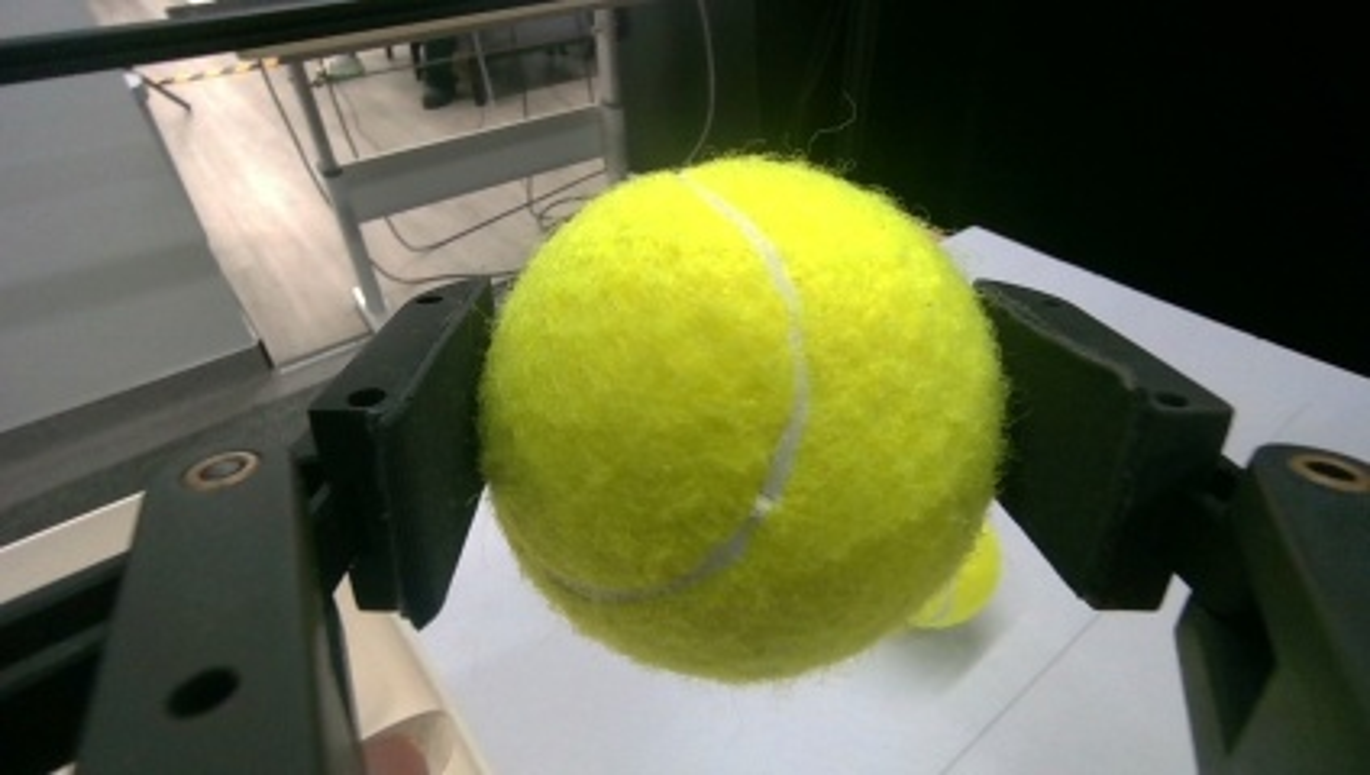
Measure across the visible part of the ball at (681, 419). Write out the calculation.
Actual size ≈ 6.9 cm
Endpoints: (483, 419), (1003, 419)
Apparent size = 1003 − 483 = 520 px
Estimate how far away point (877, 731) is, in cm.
30.0
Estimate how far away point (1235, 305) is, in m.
1.045
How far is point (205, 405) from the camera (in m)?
1.553
